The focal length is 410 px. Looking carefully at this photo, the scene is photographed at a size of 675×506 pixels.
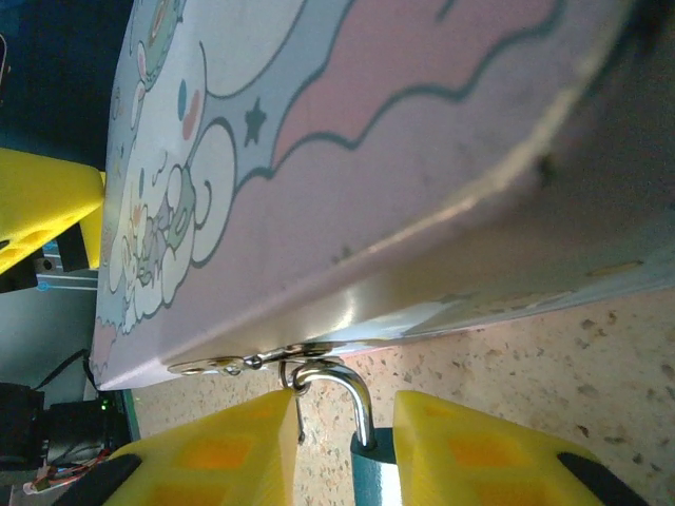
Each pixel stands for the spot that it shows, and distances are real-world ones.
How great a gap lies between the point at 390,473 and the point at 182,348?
0.182 feet

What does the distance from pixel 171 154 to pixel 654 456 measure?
10.6 cm

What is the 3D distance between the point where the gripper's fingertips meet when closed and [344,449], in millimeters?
61

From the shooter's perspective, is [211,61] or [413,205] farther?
[211,61]

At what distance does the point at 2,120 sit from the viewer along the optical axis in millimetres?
568

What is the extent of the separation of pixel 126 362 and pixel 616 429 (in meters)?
0.107

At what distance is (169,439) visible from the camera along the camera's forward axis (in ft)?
0.228

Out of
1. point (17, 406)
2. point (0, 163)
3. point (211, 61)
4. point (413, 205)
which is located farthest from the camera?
point (17, 406)

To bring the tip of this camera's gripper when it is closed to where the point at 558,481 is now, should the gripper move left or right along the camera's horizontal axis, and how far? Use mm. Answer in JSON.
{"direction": "right", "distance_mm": 29}

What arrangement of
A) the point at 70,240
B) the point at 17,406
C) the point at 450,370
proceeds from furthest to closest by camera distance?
the point at 17,406, the point at 70,240, the point at 450,370

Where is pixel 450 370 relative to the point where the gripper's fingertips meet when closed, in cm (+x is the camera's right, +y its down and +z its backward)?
(2.9, -0.4, -1.9)

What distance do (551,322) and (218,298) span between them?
7.3 centimetres

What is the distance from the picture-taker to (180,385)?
30.2 cm

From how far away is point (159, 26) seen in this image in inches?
3.88

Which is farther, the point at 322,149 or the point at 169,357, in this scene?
the point at 169,357

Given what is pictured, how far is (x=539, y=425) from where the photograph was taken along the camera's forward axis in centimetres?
9.1

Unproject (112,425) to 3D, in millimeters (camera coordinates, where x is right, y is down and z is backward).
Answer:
(-247, 183, -445)

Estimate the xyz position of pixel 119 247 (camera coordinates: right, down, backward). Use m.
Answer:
(-0.064, -0.003, -0.120)

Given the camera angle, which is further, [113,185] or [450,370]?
[113,185]

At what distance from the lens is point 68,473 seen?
42.4 cm

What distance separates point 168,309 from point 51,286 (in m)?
0.746

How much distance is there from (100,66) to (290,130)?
2.328 ft

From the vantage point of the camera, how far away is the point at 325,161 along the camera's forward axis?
1.51 inches

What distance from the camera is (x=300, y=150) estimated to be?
0.137ft

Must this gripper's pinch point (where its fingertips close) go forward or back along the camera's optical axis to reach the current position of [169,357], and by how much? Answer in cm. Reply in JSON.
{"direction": "back", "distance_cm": 1.9}

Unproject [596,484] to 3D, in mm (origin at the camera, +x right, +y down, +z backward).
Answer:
(35, 31, -56)

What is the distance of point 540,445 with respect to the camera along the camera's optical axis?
0.065 meters
